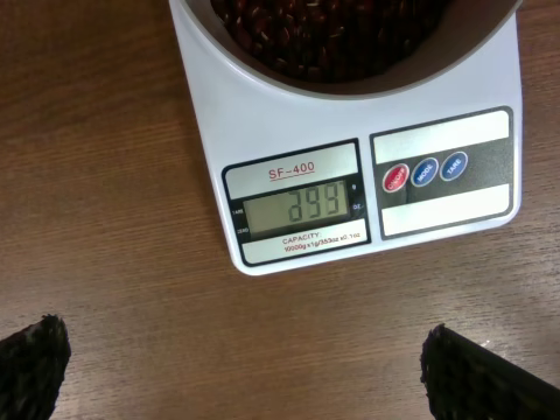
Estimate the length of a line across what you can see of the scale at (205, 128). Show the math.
Physical size ≈ 15.6 cm
Edges: (201, 138), (522, 138)
Size in the image = 522 - 201 = 321 px
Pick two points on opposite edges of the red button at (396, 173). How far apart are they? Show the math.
Physical size ≈ 1.5 cm
Edges: (388, 191), (402, 163)
Size in the image = √((402 - 388)² + (191 - 163)²) = 31 px
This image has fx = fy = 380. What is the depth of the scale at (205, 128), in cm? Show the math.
Depth = focal length · physical size / size in the image = 380 · 15.6 / 321 = 18.5 cm
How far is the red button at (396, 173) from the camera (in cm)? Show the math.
Depth = focal length · physical size / size in the image = 380 · 1.5 / 31 = 18.4 cm
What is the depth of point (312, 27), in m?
0.19
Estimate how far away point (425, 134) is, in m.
0.18
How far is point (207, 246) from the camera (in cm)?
21.7
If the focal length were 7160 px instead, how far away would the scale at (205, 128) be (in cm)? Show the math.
Depth = focal length · physical size / size in the image = 7160 · 15.6 / 321 = 348.0 cm
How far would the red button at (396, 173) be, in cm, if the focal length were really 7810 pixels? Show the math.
Depth = focal length · physical size / size in the image = 7810 · 1.5 / 31 = 377.9 cm
